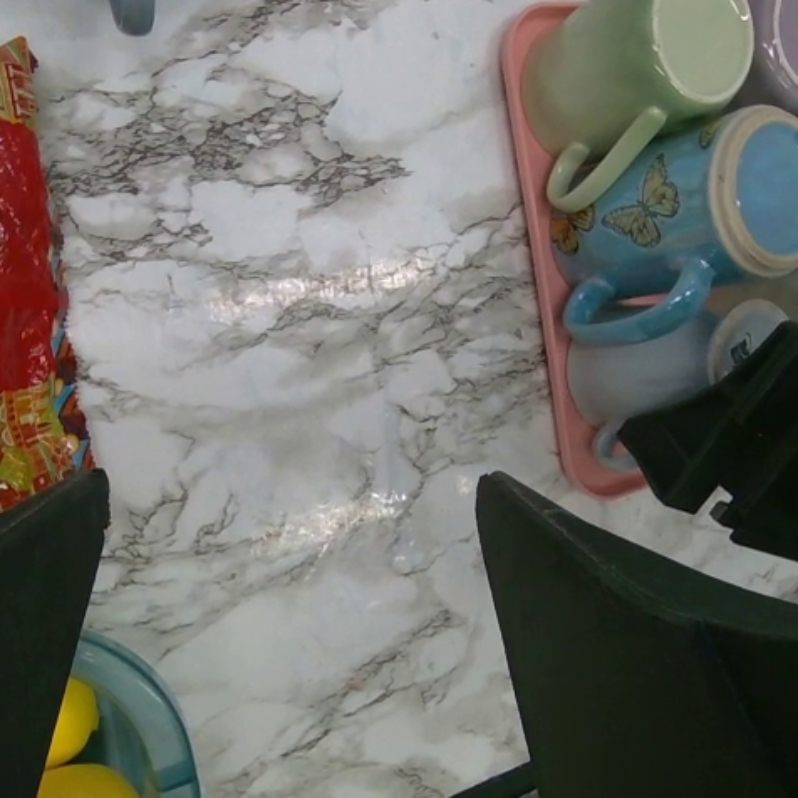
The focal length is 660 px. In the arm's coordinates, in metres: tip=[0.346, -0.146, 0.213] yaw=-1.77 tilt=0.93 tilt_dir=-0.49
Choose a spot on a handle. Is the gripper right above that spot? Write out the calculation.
Handle: at (569, 198)
Where the gripper would land: (164, 441)
Error right in the image ≈ 0.219 m
Error up in the image ≈ 0.136 m
Image right, in the arm's axes = (cos(yaw), sin(yaw)) = (cos(-1.77), sin(-1.77)) = (-0.198, -0.980)
Image up, in the arm's axes = (-sin(yaw), cos(yaw)) = (0.980, -0.198)
Move = error right × image right + error up × image up = 0.219 × (-0.198, -0.980) + 0.136 × (0.980, -0.198) = (0.090, -0.242) m
New position = tip + move = (0.346, -0.146) + (0.090, -0.242) = (0.436, -0.388) m
Distance to move = √(0.090² + (-0.242)²) = 0.258 m
Lined up (within 0.02 m)? 0.258 ≥ 0.02, so no
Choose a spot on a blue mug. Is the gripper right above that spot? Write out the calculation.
Blue mug: at (721, 203)
Where the gripper would land: (164, 441)
Error right in the image ≈ 0.238 m
Error up in the image ≈ 0.112 m
Image right, in the arm's axes = (cos(yaw), sin(yaw)) = (cos(-1.77), sin(-1.77)) = (-0.198, -0.980)
Image up, in the arm's axes = (-sin(yaw), cos(yaw)) = (0.980, -0.198)
Move = error right × image right + error up × image up = 0.238 × (-0.198, -0.980) + 0.112 × (0.980, -0.198) = (0.063, -0.255) m
New position = tip + move = (0.346, -0.146) + (0.063, -0.255) = (0.409, -0.401) m
Distance to move = √(0.063² + (-0.255)²) = 0.263 m
Lined up (within 0.02 m)? 0.263 ≥ 0.02, so no
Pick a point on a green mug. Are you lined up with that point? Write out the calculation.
Green mug: at (639, 64)
Where the gripper would land: (164, 441)
Error right in the image ≈ 0.218 m
Error up in the image ≈ 0.188 m
Image right, in the arm's axes = (cos(yaw), sin(yaw)) = (cos(-1.77), sin(-1.77)) = (-0.198, -0.980)
Image up, in the arm's axes = (-sin(yaw), cos(yaw)) = (0.980, -0.198)
Move = error right × image right + error up × image up = 0.218 × (-0.198, -0.980) + 0.188 × (0.980, -0.198) = (0.141, -0.251) m
New position = tip + move = (0.346, -0.146) + (0.141, -0.251) = (0.487, -0.397) m
Distance to move = √(0.141² + (-0.251)²) = 0.288 m
Lined up (within 0.02 m)? 0.288 ≥ 0.02, so no
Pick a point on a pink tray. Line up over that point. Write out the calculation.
Pink tray: at (599, 480)
Where the gripper would land: (164, 441)
Error right in the image ≈ 0.280 m
Error up in the image ≈ -0.030 m
Image right, in the arm's axes = (cos(yaw), sin(yaw)) = (cos(-1.77), sin(-1.77)) = (-0.198, -0.980)
Image up, in the arm's axes = (-sin(yaw), cos(yaw)) = (0.980, -0.198)
Move = error right × image right + error up × image up = 0.280 × (-0.198, -0.980) + (-0.030) × (0.980, -0.198) = (-0.085, -0.268) m
New position = tip + move = (0.346, -0.146) + (-0.085, -0.268) = (0.261, -0.414) m
Distance to move = √((-0.085)² + (-0.268)²) = 0.281 m
Lined up to begin with (within 0.02 m)? 0.281 ≥ 0.02, so no
